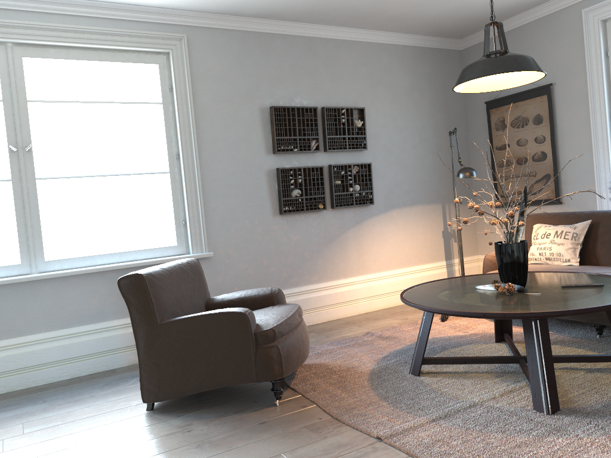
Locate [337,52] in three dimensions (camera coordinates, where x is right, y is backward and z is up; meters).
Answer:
(0.31, -5.07, 1.66)

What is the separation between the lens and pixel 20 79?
3770 millimetres

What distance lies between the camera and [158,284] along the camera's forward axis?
302 centimetres

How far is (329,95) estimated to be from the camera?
16.5 ft

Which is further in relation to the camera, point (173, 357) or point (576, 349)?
point (576, 349)

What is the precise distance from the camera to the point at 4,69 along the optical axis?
372cm

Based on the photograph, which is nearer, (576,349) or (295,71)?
(576,349)

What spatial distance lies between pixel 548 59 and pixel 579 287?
294 cm

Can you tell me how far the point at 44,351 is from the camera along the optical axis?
147 inches

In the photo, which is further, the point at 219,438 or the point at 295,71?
the point at 295,71

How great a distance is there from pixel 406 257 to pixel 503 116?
1.76 m

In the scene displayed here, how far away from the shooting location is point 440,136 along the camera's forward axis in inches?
225

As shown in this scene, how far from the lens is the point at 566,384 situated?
277cm

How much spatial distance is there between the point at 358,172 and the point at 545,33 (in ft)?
7.15

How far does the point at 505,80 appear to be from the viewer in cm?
318

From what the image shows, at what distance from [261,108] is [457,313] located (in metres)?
2.78

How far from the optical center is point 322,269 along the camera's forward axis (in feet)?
16.2

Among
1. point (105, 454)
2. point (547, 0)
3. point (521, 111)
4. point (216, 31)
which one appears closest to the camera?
point (105, 454)

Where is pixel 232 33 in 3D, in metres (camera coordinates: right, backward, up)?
(-0.63, -4.54, 1.65)

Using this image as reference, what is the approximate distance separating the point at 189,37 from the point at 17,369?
2.83 meters

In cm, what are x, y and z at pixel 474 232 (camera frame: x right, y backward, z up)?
(190, -594, -8)

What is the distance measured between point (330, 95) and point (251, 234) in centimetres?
156

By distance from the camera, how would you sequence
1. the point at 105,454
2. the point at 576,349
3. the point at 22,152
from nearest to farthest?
the point at 105,454, the point at 576,349, the point at 22,152
